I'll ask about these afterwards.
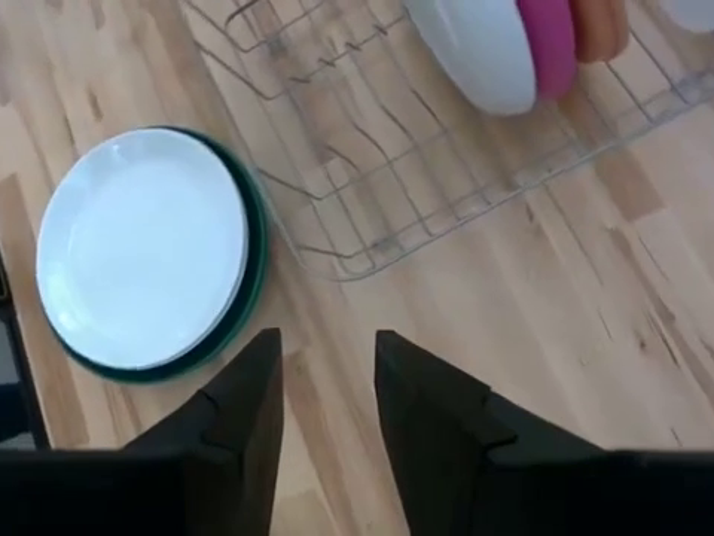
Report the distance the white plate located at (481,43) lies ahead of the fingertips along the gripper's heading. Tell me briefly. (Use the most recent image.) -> The white plate located at (481,43) is 24.0 centimeters ahead.
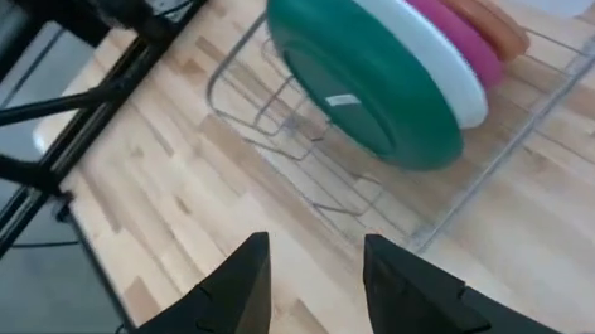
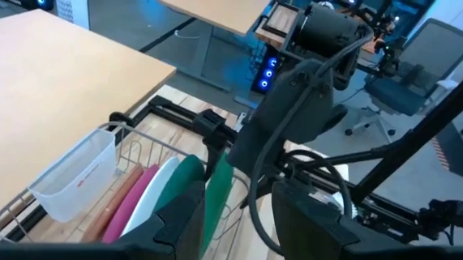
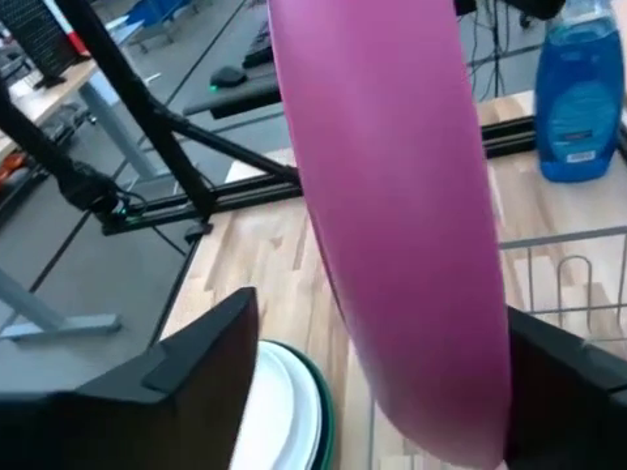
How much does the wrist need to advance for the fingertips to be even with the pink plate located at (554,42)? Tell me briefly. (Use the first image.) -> Looks like 22.6 centimeters.
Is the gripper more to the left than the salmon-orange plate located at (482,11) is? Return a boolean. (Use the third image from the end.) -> true
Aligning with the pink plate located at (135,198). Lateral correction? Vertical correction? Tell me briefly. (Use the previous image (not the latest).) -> 14.9 centimeters left and 18.2 centimeters down, then it's aligned.
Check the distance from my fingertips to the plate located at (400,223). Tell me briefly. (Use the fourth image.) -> 5.2 centimeters.
